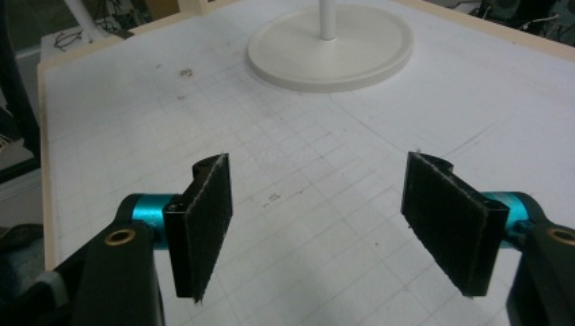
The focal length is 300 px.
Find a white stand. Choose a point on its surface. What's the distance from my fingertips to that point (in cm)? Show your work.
Where the fingertips would meet: at (311, 179), depth ≈ 11.2 cm
White stand: at (338, 55), depth ≈ 34.6 cm
Ahead = object depth - fingertip depth = 34.6 - 11.2 = 23.4 cm
Right of the fingertips ≈ 5.1 cm
Down from the fingertips ≈ -13.3 cm
Total distance = sqrt(ahead^2 + right^2 + down^2) = sqrt(23.4^2 + 5.1^2 + (-13.3)^2) = 27.4 cm
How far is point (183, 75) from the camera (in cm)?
37.8
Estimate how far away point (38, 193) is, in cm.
114.5
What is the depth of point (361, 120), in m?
0.281
